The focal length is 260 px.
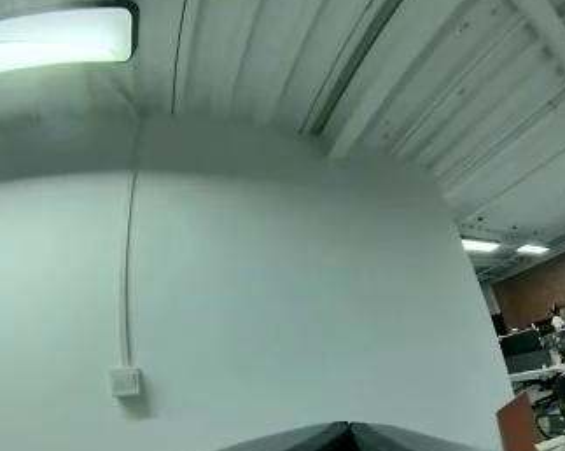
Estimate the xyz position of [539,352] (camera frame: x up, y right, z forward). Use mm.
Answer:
(-1607, 3543, 2270)

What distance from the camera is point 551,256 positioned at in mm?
4241

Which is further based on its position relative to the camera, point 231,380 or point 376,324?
point 376,324

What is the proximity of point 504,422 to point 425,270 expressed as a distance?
1163 mm

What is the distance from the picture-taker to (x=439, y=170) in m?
2.27

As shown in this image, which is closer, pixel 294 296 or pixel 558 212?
pixel 294 296

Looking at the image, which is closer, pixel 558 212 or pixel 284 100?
pixel 284 100

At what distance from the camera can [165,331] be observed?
2.886 ft

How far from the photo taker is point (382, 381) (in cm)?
96.7

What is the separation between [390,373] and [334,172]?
1217mm

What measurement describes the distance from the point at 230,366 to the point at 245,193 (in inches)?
31.44

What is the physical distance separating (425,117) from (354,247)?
3.979ft

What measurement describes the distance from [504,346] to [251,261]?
4047 millimetres

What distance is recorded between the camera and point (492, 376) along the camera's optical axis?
115.3cm

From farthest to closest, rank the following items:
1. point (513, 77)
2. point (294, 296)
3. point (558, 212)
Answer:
point (558, 212) > point (513, 77) > point (294, 296)

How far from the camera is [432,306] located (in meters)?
1.31

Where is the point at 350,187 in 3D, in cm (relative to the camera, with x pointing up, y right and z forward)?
(24.3, 41.2, 163.1)

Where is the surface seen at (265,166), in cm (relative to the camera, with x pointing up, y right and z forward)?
(31.6, -9.7, 148.6)

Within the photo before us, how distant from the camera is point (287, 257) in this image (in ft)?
3.93

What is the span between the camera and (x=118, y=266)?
37.93 inches

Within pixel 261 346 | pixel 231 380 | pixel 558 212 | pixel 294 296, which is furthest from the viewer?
pixel 558 212

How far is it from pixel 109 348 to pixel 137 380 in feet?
0.51

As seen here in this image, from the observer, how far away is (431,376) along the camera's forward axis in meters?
1.04
